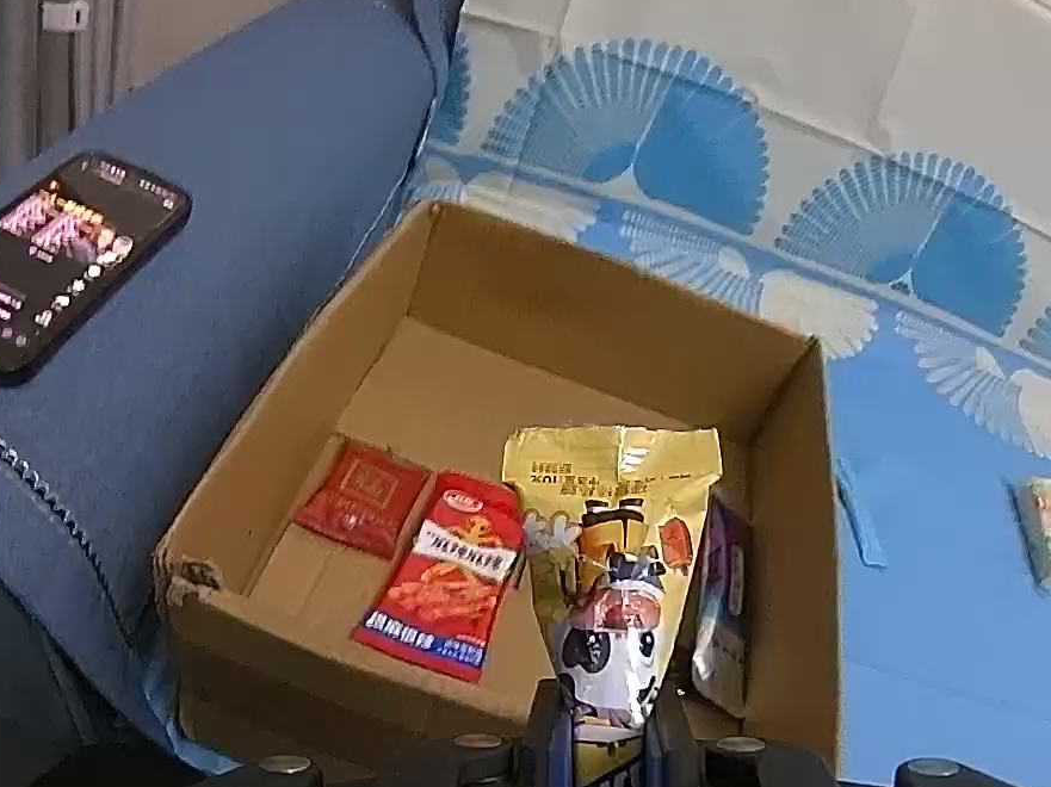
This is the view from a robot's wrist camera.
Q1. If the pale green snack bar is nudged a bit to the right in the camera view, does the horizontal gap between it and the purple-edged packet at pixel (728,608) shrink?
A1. no

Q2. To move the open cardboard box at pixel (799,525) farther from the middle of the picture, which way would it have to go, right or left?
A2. right

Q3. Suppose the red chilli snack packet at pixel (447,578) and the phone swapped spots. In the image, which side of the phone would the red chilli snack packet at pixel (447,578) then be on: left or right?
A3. left

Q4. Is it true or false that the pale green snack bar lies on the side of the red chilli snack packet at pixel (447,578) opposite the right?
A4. false

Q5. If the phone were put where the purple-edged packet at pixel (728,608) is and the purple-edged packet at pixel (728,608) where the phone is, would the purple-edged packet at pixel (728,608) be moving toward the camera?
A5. yes

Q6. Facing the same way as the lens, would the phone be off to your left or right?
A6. left

